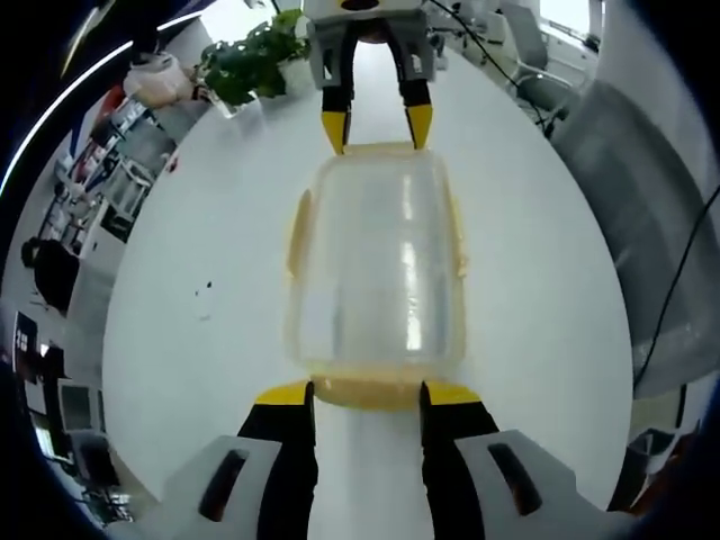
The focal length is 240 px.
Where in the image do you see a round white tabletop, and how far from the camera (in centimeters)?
(191,338), 28.1 centimeters

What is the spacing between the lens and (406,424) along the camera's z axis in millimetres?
190

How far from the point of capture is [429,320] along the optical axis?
0.620ft

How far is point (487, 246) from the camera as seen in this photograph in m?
0.243

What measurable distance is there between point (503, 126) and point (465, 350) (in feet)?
1.257

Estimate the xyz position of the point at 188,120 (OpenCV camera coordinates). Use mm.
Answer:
(-918, -774, 789)

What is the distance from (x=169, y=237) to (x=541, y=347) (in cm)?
68.3

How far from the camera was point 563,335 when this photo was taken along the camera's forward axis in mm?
183

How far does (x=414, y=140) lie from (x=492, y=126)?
0.272 m

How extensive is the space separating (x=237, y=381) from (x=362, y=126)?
45.0 centimetres

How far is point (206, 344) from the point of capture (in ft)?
0.890

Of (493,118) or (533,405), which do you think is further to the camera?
(493,118)

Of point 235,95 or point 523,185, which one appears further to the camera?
point 235,95

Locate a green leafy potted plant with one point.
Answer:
[254, 62]

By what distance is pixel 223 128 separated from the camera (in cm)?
58.2

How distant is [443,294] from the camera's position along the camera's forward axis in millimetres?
196

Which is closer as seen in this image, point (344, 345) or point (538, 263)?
point (344, 345)

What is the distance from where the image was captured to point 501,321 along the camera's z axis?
0.210 metres

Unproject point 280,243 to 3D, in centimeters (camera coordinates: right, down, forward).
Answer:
(-11.5, -3.6, 30.6)
